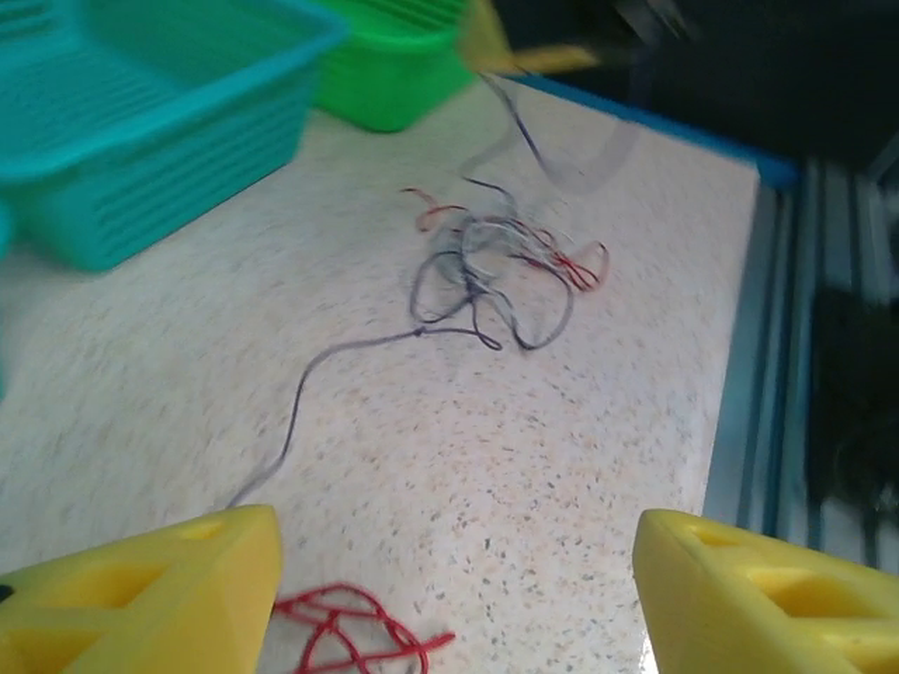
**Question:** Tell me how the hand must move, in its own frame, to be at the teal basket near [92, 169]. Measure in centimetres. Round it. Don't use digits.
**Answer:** Nineteen centimetres left / two centimetres up / twenty-one centimetres forward

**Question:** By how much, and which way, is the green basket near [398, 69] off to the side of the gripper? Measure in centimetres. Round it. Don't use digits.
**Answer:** Five centimetres left

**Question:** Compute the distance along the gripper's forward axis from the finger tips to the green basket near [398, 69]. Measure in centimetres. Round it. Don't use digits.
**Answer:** Forty-one centimetres

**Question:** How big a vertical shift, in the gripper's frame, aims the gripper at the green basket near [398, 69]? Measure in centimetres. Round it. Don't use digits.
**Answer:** Seven centimetres up

